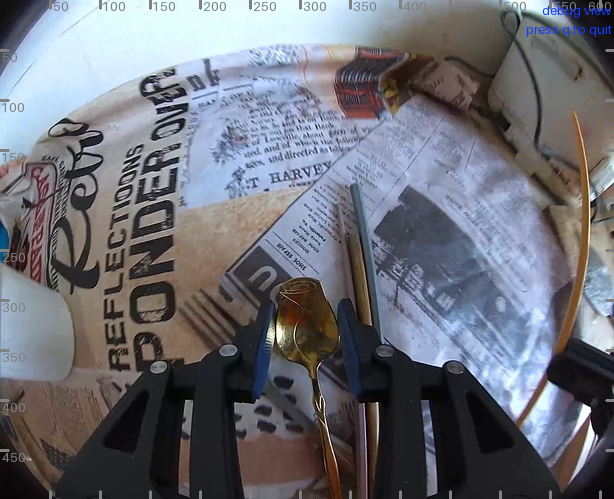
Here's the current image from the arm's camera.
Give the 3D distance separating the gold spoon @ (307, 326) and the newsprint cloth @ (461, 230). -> 13.6 centimetres
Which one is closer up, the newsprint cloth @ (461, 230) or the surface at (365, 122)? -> The newsprint cloth @ (461, 230)
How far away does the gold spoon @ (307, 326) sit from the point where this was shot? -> 11.4 centimetres
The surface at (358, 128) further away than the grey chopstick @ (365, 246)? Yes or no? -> Yes
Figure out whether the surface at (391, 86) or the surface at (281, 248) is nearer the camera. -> The surface at (281, 248)
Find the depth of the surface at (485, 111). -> 20.1 centimetres
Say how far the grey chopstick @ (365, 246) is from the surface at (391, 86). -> 23.1 centimetres
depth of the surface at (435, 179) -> 17.3 centimetres
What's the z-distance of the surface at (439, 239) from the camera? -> 15.1 centimetres
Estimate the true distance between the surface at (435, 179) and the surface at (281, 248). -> 14.0 centimetres
